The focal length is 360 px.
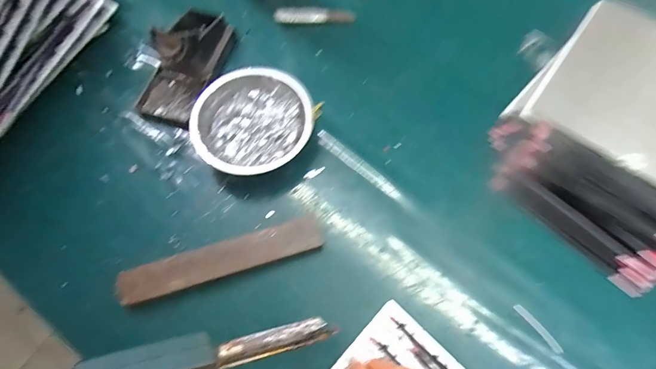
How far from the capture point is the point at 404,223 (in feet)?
1.262

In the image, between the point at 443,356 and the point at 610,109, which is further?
the point at 610,109

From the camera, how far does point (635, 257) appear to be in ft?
1.147

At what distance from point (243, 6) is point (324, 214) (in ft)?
1.031

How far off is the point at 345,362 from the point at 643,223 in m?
0.313

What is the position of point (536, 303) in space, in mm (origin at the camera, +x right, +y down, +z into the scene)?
(206, 117, 351)

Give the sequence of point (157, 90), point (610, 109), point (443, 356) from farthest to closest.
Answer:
point (157, 90) > point (610, 109) > point (443, 356)

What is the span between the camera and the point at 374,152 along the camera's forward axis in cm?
41.3

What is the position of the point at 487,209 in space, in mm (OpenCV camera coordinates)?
(171, 27, 382)

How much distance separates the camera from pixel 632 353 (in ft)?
1.095

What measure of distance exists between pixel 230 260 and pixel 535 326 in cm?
30.3

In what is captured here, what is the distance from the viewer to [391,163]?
407mm

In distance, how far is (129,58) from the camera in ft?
1.601

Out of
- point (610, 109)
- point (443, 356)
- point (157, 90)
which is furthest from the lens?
point (157, 90)

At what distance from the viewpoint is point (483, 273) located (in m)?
0.362

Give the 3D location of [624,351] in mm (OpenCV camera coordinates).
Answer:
(278, 157, 334)

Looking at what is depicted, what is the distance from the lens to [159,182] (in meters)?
0.409

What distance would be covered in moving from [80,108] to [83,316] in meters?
0.276

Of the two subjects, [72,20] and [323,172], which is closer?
[323,172]

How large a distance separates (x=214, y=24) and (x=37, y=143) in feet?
0.881

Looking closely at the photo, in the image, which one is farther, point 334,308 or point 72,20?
point 72,20

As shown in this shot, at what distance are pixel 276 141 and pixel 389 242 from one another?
0.169 m

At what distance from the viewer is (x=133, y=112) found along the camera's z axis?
0.454 m
